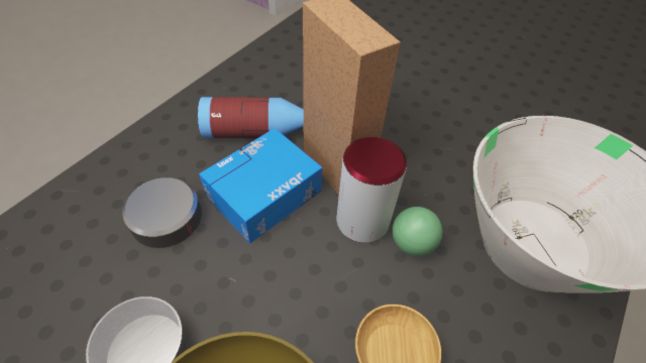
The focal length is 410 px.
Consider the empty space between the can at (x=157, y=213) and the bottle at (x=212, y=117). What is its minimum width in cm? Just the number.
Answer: 8.4
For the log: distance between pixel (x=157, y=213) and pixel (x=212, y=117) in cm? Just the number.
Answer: 15.3
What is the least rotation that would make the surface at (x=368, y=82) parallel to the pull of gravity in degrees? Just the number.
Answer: 0
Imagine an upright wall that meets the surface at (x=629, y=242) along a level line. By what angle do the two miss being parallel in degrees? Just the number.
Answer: 23
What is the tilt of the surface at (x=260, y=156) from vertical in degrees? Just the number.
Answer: 90
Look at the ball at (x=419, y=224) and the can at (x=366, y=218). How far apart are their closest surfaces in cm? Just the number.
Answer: 0.5
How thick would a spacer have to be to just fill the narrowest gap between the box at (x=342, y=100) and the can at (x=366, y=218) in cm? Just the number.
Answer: 0.5
